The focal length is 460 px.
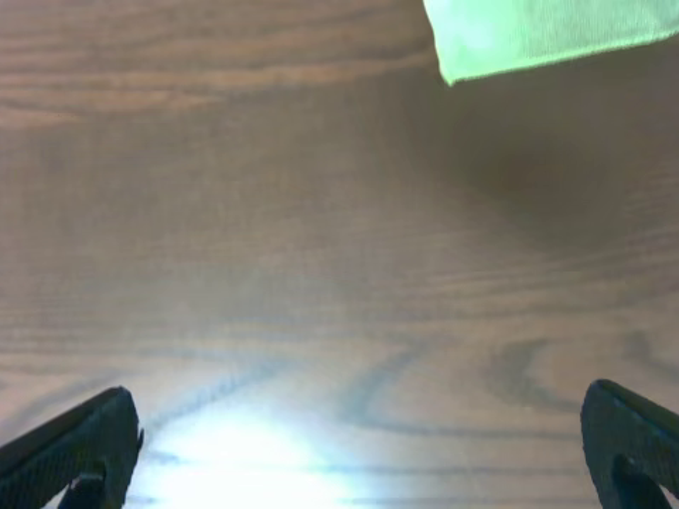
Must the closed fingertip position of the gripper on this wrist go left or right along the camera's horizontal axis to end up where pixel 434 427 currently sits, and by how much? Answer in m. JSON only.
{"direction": "right", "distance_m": 0.055}

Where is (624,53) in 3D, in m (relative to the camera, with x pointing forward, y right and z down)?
(0.287, 0.183, -0.130)

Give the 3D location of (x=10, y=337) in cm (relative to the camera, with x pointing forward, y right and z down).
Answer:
(31.2, -22.2, 5.6)

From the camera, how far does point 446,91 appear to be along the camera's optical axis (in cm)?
29.9

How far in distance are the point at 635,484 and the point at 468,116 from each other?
253 mm

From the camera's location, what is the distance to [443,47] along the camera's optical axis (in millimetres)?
293

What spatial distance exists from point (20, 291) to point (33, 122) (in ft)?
0.40

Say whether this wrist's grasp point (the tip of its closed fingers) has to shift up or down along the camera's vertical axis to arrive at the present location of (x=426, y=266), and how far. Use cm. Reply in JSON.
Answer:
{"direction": "up", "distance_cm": 2.7}

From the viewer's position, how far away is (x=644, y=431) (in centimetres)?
7.3

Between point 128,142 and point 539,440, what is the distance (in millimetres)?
329

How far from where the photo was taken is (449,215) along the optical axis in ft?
0.95

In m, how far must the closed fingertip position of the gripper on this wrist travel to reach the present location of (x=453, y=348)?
0.20

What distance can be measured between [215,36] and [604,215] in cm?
28.5

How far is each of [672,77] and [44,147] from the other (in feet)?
1.39

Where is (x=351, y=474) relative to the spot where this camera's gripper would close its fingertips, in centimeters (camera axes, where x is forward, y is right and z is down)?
(18.1, 0.6, 9.8)

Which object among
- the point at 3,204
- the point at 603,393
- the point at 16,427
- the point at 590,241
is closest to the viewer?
the point at 603,393

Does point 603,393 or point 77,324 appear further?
point 77,324

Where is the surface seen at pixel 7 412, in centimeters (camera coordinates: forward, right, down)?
(30.6, -21.9, 10.4)

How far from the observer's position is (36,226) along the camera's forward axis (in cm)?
32.1

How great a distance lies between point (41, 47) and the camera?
13.34 inches

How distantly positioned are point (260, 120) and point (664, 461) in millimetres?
290

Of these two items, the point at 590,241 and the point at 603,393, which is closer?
the point at 603,393

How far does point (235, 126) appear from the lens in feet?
1.03

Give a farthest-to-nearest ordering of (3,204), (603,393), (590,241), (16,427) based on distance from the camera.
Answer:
(3,204), (16,427), (590,241), (603,393)

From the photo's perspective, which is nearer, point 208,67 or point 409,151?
point 409,151

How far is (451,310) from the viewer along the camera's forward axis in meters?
0.28

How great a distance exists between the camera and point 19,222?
1.059 ft
